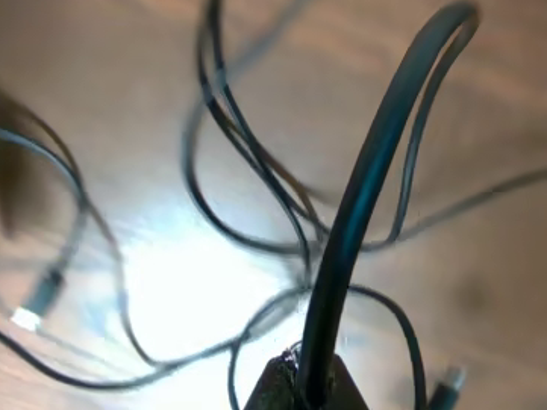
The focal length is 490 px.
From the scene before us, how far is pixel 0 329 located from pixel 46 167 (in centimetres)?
13.6

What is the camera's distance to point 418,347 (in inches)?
13.32

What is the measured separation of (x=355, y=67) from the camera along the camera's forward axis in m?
0.315

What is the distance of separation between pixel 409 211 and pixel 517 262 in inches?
3.13

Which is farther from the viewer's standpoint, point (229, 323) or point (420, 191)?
point (229, 323)

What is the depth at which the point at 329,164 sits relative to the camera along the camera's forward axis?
327 mm

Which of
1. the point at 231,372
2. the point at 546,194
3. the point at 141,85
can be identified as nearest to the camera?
the point at 546,194

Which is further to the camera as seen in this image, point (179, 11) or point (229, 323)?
point (229, 323)

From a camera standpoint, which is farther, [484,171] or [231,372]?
[231,372]

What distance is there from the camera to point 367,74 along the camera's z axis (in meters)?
0.314

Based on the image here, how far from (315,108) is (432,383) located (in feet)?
0.688

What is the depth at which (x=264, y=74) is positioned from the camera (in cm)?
32.4

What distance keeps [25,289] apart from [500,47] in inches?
14.71

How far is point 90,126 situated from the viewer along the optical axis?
0.347 m

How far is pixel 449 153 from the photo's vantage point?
1.031 ft

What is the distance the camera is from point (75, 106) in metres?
0.347

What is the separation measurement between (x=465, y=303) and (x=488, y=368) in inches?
2.01

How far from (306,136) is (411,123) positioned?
68mm

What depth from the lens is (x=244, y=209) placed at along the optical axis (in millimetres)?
341

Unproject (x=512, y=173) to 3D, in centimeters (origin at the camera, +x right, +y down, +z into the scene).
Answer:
(15.5, -2.0, 31.0)

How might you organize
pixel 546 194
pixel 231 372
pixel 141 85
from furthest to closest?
pixel 231 372
pixel 141 85
pixel 546 194

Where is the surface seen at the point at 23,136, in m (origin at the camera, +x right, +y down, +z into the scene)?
(-0.176, -0.048, 0.356)

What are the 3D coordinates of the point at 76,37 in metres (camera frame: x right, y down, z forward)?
(-0.132, -0.113, 0.338)
